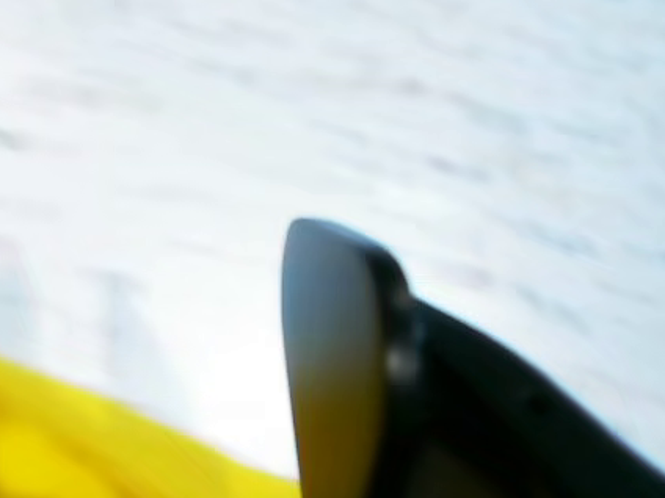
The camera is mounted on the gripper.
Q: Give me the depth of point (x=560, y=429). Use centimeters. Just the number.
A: 8.0
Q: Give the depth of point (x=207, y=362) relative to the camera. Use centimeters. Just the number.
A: 29.0
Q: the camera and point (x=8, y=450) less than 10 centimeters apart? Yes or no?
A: No.
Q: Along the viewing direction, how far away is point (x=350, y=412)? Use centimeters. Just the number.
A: 9.6
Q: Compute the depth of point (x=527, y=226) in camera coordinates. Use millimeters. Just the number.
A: 385
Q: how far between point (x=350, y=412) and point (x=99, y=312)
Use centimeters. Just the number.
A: 19.4
